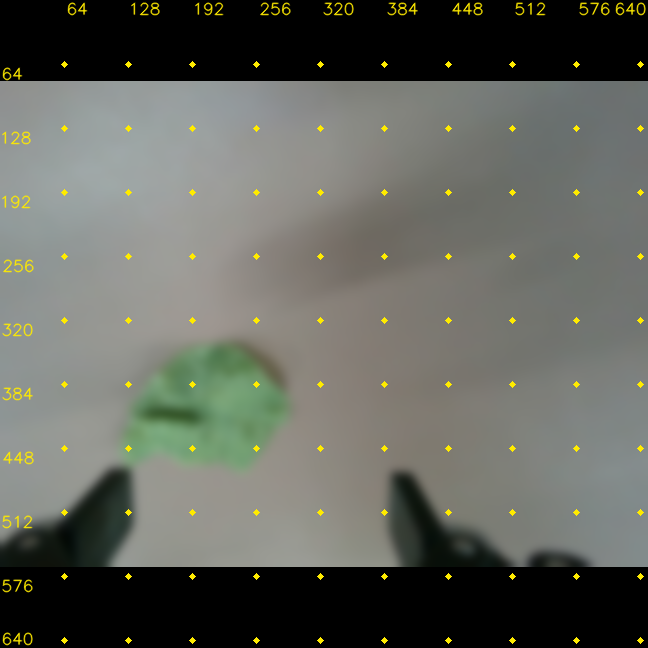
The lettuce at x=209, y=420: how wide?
I'd say 11.7 centimeters.
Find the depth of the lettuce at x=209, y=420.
It's about 32.5 centimeters away.
